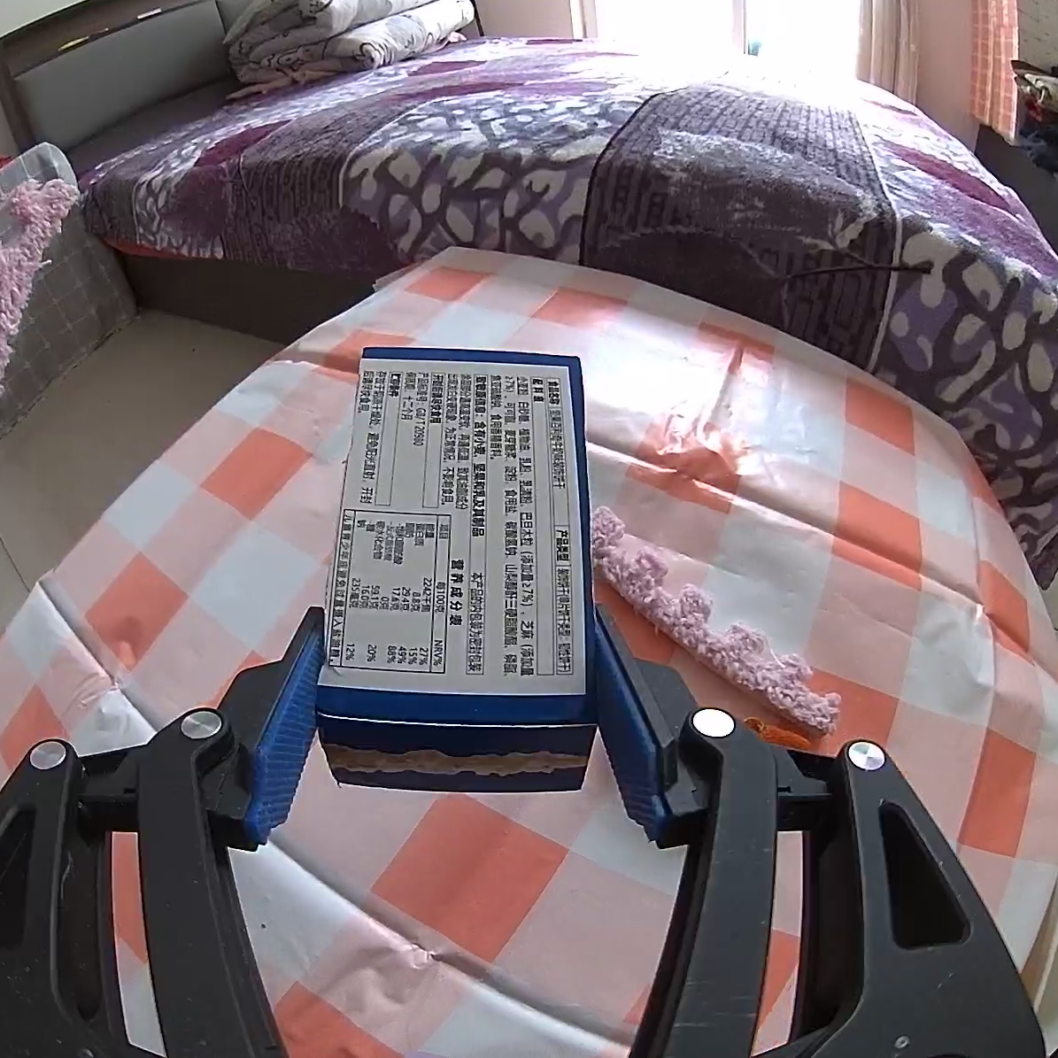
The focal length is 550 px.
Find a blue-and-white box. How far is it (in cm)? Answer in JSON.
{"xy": [458, 675], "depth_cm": 10.1}
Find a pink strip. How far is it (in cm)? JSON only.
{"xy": [737, 652], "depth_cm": 19.9}
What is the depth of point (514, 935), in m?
0.150
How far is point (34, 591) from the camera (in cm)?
27.8
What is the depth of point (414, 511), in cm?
11.6
